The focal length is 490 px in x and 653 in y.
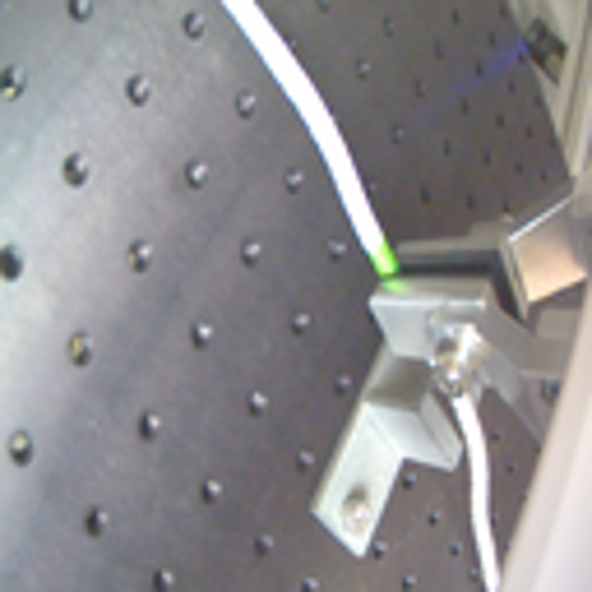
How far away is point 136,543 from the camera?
0.12m

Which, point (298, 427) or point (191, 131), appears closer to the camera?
point (191, 131)

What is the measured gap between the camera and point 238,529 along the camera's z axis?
0.465 feet

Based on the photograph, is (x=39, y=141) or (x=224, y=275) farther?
(x=224, y=275)

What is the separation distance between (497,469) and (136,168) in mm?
200

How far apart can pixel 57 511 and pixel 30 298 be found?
0.133 ft

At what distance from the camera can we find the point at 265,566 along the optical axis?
147 millimetres

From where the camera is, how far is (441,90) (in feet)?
0.67

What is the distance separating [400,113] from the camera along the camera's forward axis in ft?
0.61

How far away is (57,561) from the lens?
0.11 metres

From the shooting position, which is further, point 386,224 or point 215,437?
point 386,224

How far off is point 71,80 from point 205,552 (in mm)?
105

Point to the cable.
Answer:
(330, 136)

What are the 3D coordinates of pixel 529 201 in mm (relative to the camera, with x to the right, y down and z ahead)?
(132, -41, 252)

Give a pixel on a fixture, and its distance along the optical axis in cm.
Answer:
[395,450], 17.8 cm

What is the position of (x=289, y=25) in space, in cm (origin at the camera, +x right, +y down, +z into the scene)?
(-0.1, -6.9, 15.5)

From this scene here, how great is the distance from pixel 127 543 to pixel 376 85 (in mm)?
146

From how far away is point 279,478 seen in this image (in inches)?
5.94

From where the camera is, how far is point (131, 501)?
122mm
